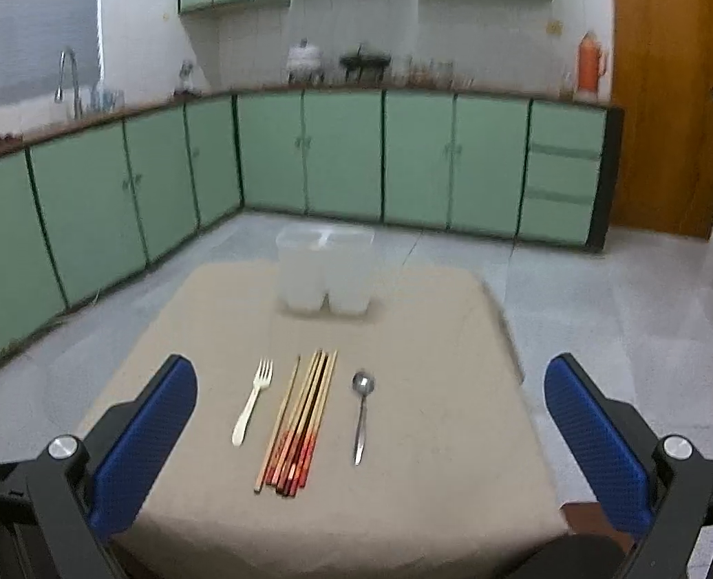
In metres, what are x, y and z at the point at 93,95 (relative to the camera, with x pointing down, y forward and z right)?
(-1.029, 1.833, -1.488)

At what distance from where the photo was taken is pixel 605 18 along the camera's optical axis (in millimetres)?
1715

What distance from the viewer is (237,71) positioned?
271.9cm

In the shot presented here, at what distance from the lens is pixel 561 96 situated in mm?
1644

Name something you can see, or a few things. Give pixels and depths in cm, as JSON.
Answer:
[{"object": "translucent two-compartment holder", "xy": [327, 267], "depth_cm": 66.0}, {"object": "beige cloth", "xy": [426, 478], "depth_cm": 41.2}, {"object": "white plastic fork", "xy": [252, 401], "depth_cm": 51.4}, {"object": "metal spoon", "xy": [363, 410], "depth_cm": 50.3}]

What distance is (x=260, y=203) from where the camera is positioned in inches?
100.19

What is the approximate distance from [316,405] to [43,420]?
1114 mm

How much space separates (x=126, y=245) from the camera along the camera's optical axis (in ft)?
5.69

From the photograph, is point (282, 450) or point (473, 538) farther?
point (282, 450)

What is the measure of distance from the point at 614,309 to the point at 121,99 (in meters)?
2.73

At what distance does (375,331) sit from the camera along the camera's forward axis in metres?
0.65

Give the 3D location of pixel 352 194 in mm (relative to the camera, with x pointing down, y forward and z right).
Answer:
(-521, 2278, -22)

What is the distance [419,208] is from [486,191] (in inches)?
14.52

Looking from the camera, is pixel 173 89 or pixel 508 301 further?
pixel 173 89

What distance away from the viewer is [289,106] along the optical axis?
7.071ft

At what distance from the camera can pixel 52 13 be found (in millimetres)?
1402

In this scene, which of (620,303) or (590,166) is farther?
(590,166)

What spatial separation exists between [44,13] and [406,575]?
2.55 m
